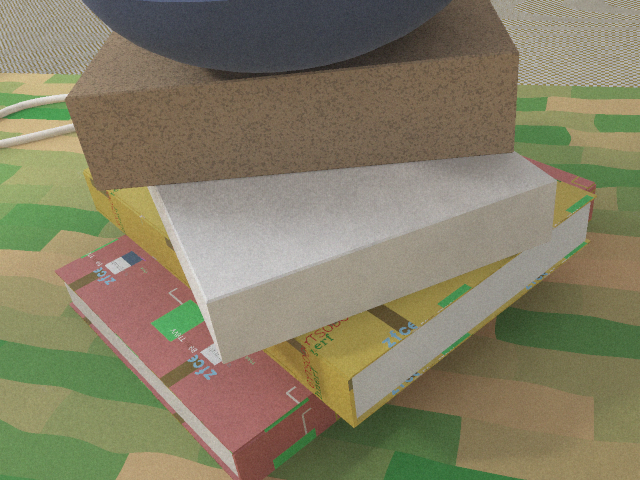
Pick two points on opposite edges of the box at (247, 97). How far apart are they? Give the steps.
True span ≈ 18.9 cm
Opposite edges: (70, 114), (517, 73)
Span in the image = √((517 - 70)² + (114 - 73)²) = 449 px
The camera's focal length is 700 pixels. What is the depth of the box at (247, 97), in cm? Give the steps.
Depth = focal length × true span / span in the image = 700 × 18.9 / 449 = 29.5 cm
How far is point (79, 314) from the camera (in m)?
0.388
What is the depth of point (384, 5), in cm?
23.8
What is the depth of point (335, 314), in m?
0.280
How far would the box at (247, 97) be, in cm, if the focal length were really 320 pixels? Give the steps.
Depth = focal length × true span / span in the image = 320 × 18.9 / 449 = 13.5 cm
